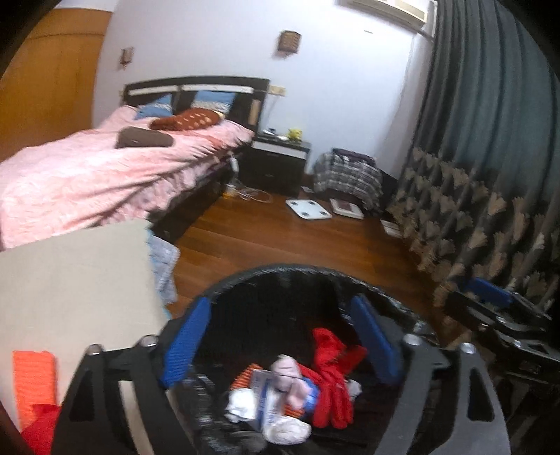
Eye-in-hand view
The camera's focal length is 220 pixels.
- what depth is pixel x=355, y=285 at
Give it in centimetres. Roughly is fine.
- Pixel x=355, y=285 sits about 34 cm away.
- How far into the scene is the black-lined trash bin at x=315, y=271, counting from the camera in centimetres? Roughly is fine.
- 34 cm from the camera.
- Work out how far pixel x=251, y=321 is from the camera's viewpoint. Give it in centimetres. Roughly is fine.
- Pixel x=251, y=321 sits about 30 cm away.
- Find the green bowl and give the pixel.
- I can't tell, because I don't see any green bowl.
